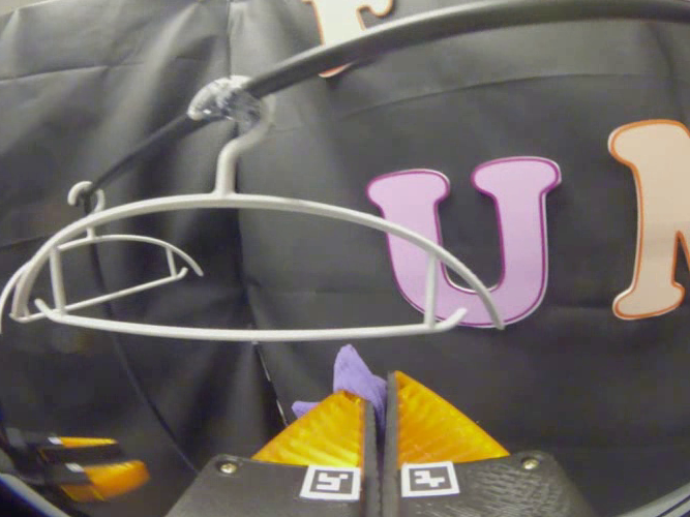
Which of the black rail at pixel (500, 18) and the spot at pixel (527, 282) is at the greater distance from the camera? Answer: spot at pixel (527, 282)
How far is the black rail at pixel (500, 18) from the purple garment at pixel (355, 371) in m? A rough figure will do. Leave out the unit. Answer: 0.19
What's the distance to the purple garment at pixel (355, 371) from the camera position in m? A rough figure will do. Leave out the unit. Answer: 0.13
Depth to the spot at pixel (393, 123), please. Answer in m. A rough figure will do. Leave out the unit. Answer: 0.48
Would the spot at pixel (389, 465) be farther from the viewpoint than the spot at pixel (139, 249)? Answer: no
